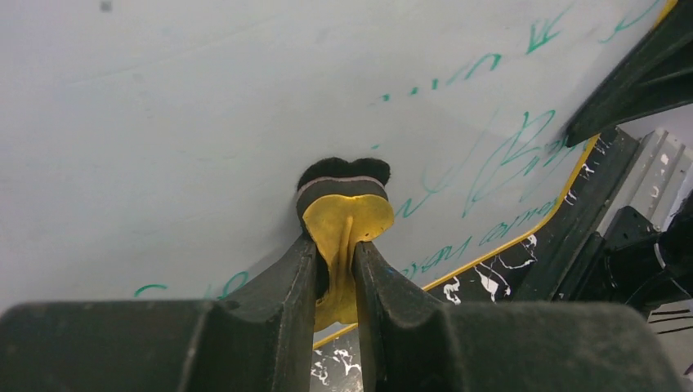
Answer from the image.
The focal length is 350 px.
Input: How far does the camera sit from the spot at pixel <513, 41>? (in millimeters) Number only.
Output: 132
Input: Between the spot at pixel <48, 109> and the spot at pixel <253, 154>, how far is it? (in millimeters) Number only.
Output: 52
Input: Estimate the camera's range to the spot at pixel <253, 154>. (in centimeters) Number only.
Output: 11.4
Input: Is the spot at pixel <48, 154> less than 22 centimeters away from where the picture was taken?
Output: Yes.
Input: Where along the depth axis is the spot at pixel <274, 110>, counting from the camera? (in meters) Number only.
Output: 0.108
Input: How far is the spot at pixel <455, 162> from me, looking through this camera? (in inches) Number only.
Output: 6.6
